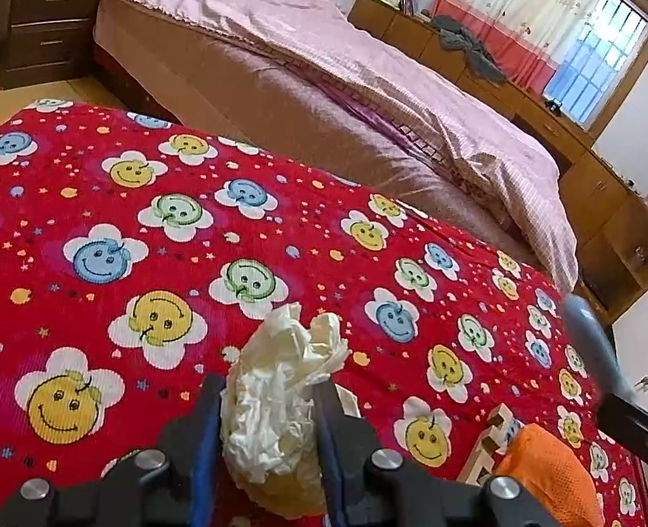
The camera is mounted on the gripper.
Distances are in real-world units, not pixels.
Say how far pixel <509, 227> is from pixel <599, 231>. A rough figure will do. approx. 217 cm
Say which is more distant from the camera: pixel <509, 227> or pixel <508, 460>. pixel <509, 227>
What is the distance between the camera and pixel <599, 231>? A rough figure will do. approx. 228 cm
Guess how far pixel <448, 389> is from the lens. A rough figure will do. approx. 21 cm
Looking at this photo, what's the depth of pixel <216, 195>? A rough figure will do. approx. 23 cm
Let me know the depth of pixel <575, 193>. A rough figure will do. approx. 251 cm
Looking at this photo, what's the depth of pixel <74, 290>? A rough figure will do. approx. 14 cm
